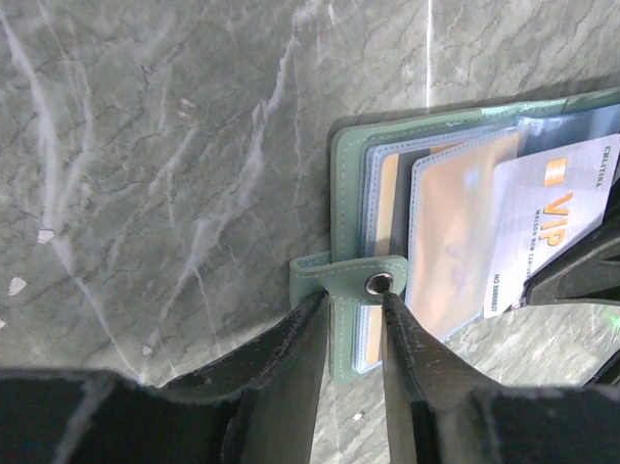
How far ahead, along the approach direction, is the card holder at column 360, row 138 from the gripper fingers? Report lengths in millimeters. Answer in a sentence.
The fingertips would draw level with the card holder at column 360, row 138 after a forward move of 26 mm.
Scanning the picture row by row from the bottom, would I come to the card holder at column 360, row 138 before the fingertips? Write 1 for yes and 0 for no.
0.
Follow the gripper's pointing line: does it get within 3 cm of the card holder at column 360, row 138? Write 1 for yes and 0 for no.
0
